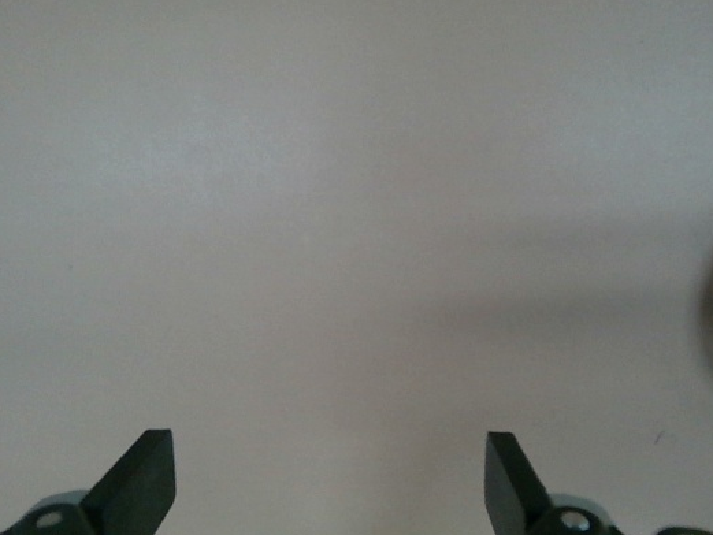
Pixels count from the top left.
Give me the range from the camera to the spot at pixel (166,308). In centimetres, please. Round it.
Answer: Approximately 65 cm
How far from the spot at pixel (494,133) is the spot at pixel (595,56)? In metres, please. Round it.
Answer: Approximately 0.14 m
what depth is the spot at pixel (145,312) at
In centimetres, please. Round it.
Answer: Approximately 65 cm
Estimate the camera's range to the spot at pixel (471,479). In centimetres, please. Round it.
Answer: Approximately 67 cm
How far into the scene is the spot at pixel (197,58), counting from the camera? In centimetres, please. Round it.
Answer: Approximately 60 cm
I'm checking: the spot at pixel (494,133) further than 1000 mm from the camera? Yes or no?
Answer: No
